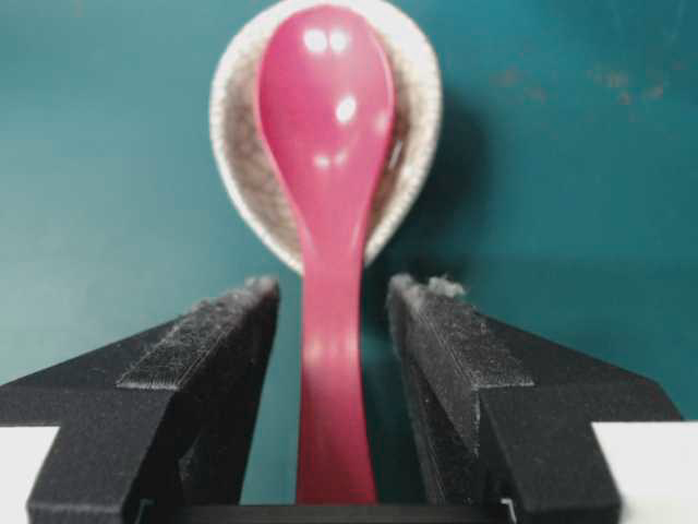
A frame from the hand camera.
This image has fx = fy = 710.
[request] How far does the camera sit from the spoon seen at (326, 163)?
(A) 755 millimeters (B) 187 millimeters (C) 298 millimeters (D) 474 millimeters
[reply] B
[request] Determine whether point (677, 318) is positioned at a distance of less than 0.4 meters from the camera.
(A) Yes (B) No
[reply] A
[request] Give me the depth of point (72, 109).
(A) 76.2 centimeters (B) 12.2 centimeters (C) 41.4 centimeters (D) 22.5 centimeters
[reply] D
